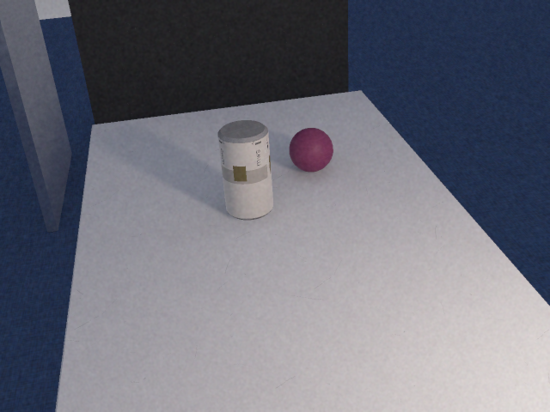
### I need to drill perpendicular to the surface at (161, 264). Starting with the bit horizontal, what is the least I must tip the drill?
90 degrees

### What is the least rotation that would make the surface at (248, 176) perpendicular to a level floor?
0 degrees

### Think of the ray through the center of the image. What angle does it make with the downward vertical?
59 degrees

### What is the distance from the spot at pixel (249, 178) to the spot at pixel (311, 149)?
14.1 cm

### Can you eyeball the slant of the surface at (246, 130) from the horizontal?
0 degrees

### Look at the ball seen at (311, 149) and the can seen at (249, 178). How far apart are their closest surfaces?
7.6 cm

